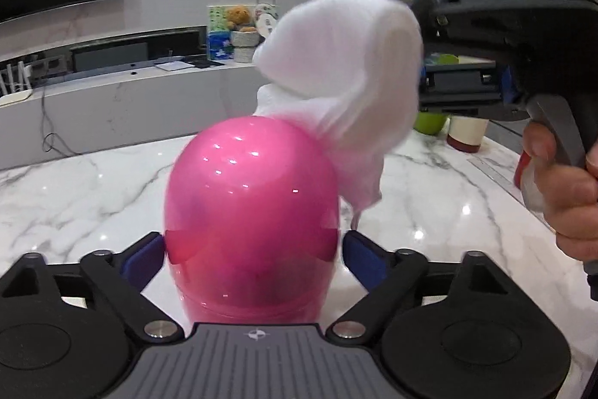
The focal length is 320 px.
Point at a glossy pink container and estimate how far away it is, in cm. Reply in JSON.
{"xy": [252, 212], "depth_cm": 10.2}
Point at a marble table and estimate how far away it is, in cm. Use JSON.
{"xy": [18, 199], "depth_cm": 34.0}
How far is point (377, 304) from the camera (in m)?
0.069
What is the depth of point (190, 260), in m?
0.111
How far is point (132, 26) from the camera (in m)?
1.441
